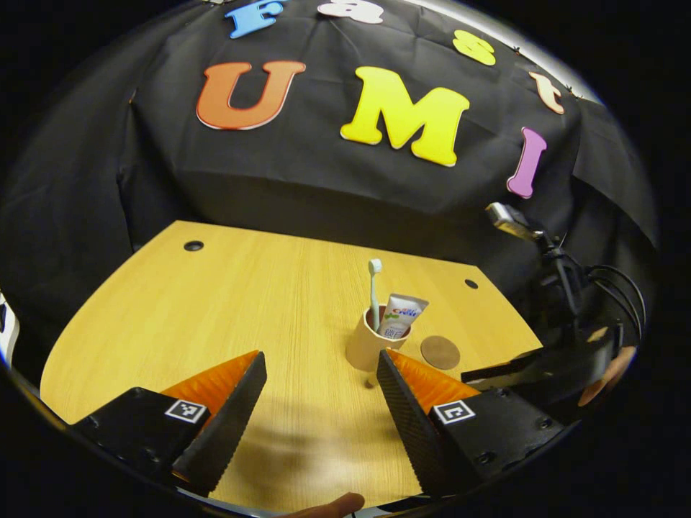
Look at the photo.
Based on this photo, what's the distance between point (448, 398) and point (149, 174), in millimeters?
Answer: Roughly 872 mm
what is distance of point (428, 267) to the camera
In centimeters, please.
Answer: Roughly 74.4 cm
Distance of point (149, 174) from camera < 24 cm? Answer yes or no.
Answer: No
